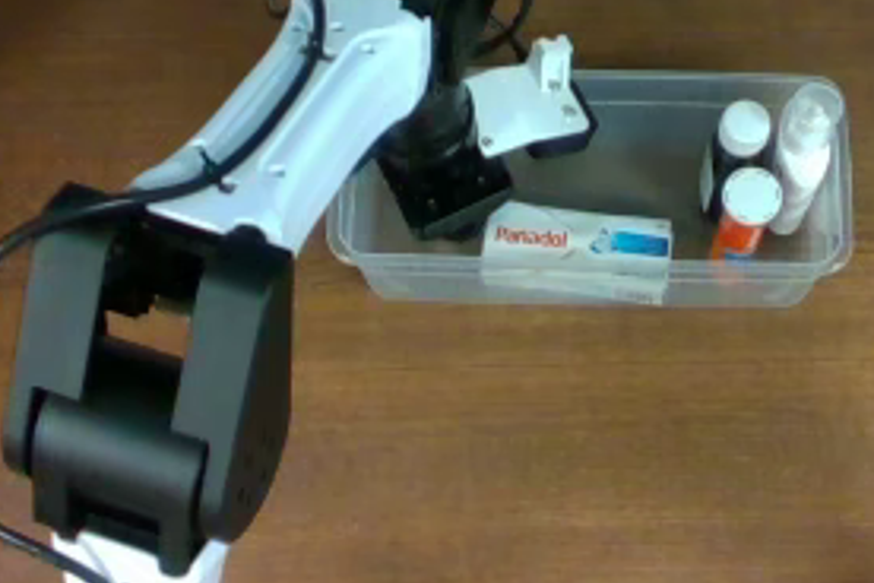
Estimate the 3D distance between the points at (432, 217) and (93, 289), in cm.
32.5
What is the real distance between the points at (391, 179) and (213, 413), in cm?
33.5
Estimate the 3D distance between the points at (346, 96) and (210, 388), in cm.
14.6
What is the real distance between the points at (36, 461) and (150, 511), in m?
0.047
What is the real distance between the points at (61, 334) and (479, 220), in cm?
40.3
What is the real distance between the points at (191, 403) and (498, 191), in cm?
33.6
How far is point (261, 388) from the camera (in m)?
0.532
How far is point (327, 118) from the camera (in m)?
0.596
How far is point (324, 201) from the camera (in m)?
0.613
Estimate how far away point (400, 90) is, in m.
0.662
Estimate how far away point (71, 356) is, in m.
0.530
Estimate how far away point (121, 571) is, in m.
0.569
